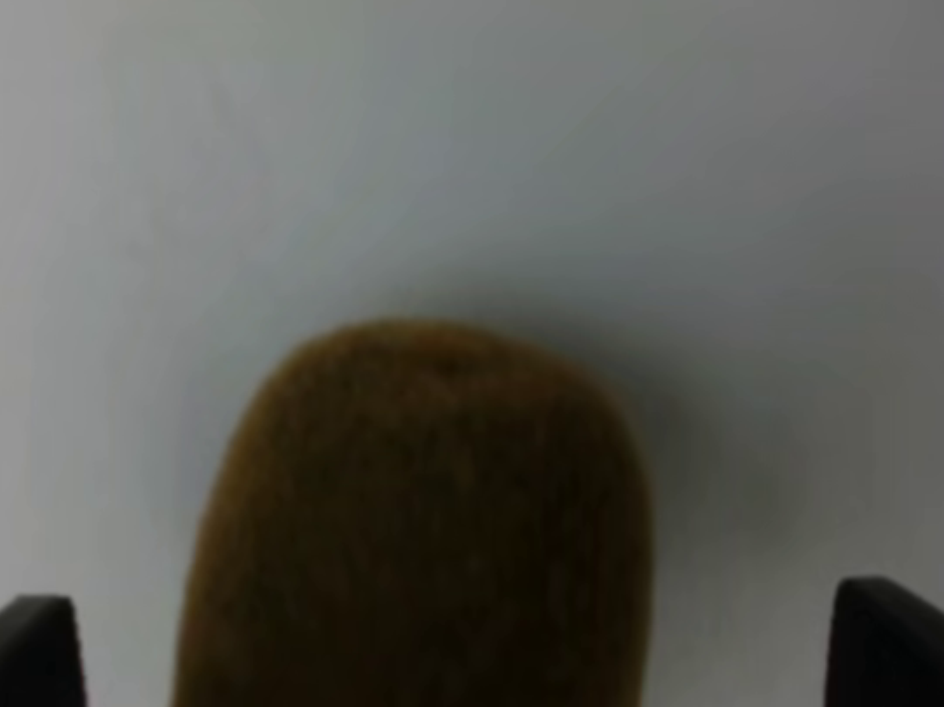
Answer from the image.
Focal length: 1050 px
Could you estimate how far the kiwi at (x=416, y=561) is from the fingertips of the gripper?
0.4 inches

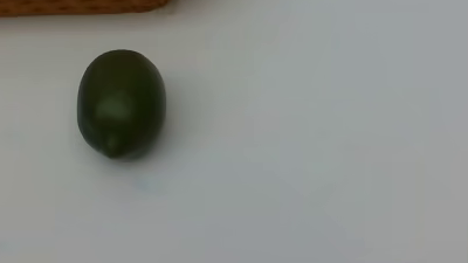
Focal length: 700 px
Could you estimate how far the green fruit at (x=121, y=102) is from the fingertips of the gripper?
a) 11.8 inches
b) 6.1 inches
a) 11.8 inches

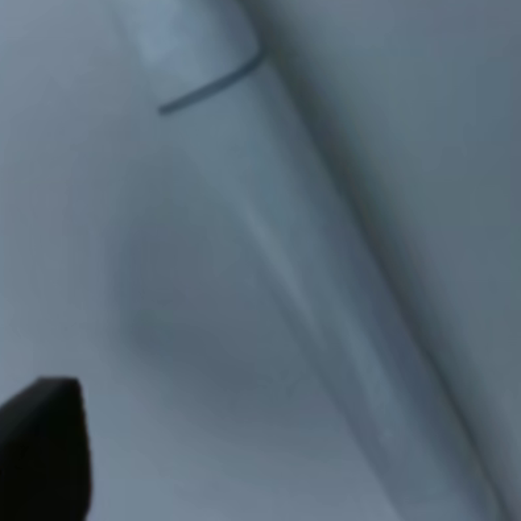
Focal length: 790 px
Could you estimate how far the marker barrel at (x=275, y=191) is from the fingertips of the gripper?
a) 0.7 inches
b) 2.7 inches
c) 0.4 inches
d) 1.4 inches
d) 1.4 inches

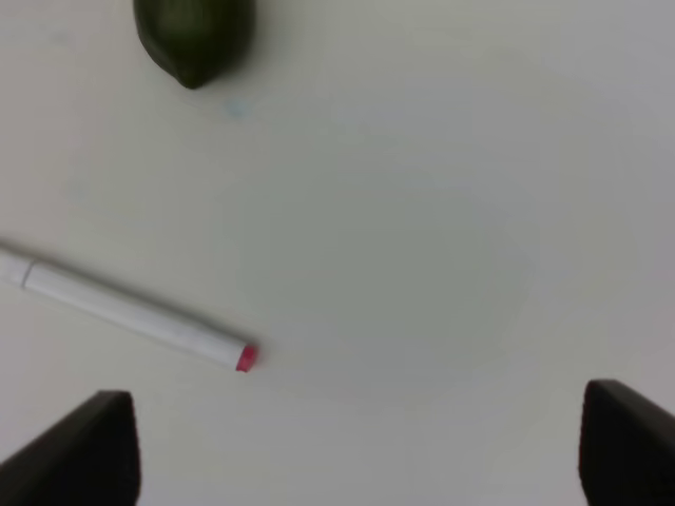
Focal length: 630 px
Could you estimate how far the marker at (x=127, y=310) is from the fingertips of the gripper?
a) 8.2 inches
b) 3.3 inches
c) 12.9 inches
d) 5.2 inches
a) 8.2 inches

